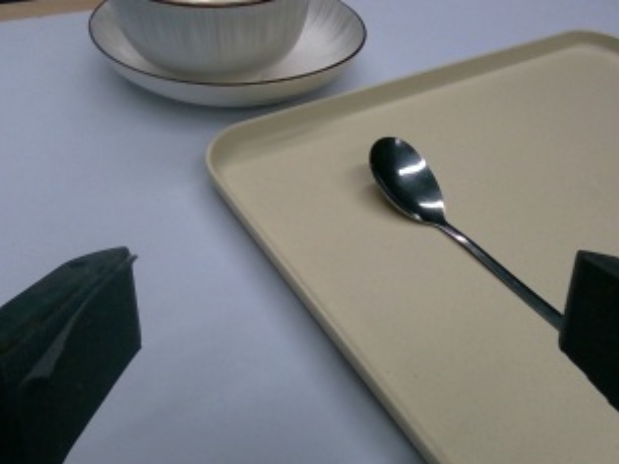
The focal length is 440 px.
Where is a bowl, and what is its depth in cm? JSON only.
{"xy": [206, 37], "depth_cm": 21.7}
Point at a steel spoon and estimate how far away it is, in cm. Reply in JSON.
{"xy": [402, 174], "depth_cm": 22.4}
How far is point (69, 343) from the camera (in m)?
0.066
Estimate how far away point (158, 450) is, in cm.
14.1
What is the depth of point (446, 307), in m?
0.186
